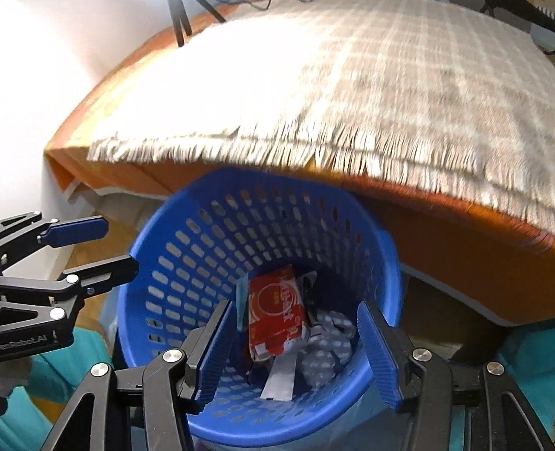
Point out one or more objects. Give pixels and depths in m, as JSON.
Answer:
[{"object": "white strip", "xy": [279, 384], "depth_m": 0.278}, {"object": "silver blister pack", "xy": [328, 345], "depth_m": 0.333}]

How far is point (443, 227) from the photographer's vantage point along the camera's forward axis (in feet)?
0.543

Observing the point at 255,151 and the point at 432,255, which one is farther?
the point at 432,255

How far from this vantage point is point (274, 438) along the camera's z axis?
12.6 centimetres

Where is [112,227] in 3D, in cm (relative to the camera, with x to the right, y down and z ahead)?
(-49.9, 0.2, 68.0)

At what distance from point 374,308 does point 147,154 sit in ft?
0.805

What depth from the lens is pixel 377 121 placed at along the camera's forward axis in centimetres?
16.7

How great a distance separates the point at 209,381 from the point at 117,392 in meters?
0.031

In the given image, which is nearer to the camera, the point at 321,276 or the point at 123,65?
the point at 321,276

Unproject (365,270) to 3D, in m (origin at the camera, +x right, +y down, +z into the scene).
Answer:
(0.084, 0.043, 0.239)

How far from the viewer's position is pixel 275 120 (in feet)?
0.635

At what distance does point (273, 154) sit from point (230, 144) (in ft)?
0.131

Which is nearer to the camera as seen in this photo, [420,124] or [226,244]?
[420,124]

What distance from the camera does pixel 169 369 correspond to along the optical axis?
6.6cm

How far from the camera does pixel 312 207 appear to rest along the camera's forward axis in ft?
0.894

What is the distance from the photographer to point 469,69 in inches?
7.02

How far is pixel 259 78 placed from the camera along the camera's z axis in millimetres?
235

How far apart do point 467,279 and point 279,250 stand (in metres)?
0.254
